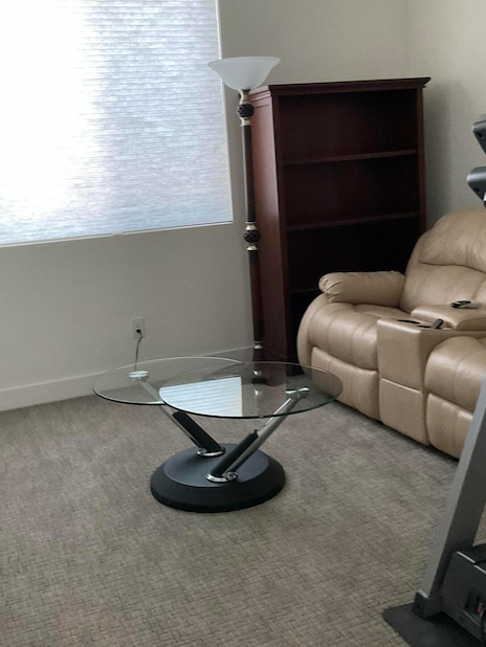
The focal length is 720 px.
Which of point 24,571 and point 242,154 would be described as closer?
point 24,571

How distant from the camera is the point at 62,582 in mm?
2187

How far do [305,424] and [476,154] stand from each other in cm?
190

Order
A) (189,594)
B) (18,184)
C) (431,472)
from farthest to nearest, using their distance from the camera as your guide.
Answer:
(18,184), (431,472), (189,594)

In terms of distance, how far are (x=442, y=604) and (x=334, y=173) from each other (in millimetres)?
2853

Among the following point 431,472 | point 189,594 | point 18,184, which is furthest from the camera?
point 18,184

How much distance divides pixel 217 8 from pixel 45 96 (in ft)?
3.63

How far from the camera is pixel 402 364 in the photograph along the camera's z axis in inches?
117

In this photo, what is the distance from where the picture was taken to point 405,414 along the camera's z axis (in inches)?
119

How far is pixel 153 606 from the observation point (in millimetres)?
2052

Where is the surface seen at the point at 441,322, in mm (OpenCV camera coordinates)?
(820, -5, 3020)

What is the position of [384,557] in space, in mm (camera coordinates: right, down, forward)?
(424, 700, 2230)

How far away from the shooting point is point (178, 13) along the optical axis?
12.7ft

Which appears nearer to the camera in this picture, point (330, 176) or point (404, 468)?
point (404, 468)

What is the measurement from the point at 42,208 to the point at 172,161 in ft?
2.56

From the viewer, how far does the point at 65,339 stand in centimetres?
391

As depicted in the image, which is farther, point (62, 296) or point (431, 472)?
point (62, 296)

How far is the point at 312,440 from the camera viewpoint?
316cm

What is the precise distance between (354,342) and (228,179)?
1397 millimetres

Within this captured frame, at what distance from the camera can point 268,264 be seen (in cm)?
403

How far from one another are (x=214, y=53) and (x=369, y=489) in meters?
2.60

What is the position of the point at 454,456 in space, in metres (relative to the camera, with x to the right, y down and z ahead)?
(0.82, 0.51, 2.86)

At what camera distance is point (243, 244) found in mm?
4234
